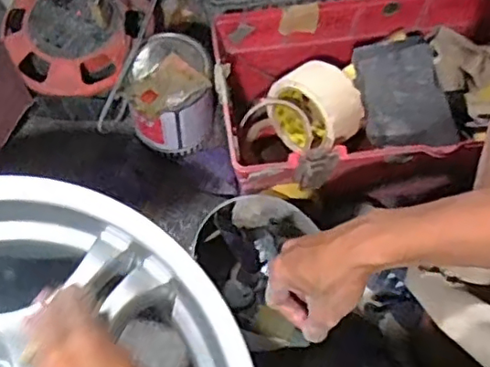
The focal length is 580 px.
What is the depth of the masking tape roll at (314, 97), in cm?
66.0
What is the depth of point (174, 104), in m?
0.662
